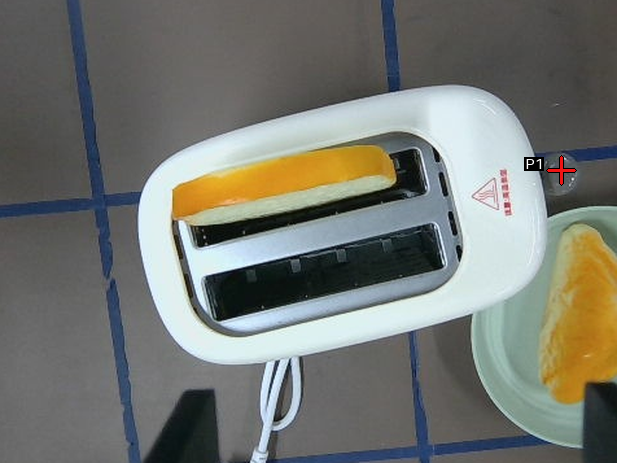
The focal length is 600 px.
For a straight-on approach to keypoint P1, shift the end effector 10.8 centimetres right and 4.7 centimetres up.
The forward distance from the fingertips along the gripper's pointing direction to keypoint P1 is 18.8 centimetres.
